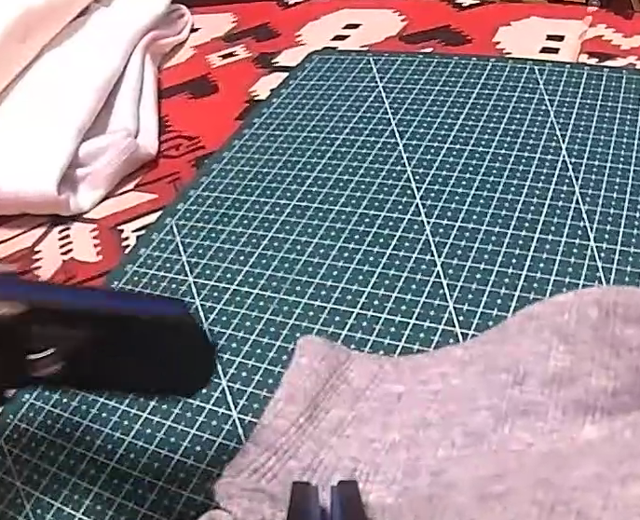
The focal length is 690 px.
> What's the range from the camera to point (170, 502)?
It's 19.2 centimetres away.
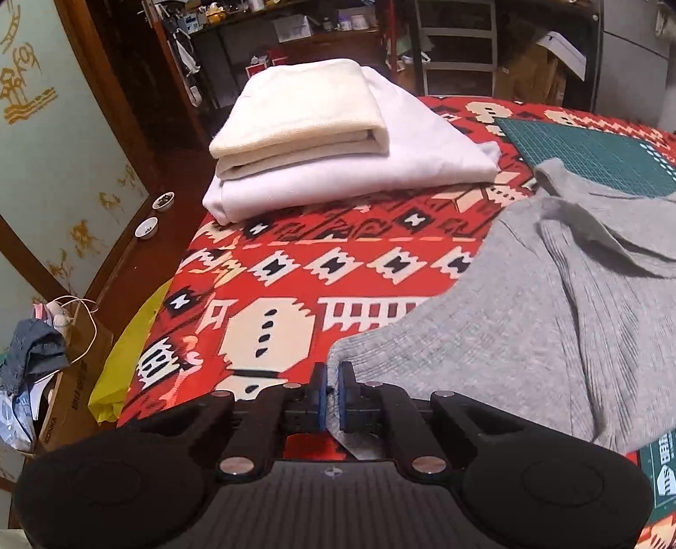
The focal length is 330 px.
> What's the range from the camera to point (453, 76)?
It's 152.2 centimetres away.
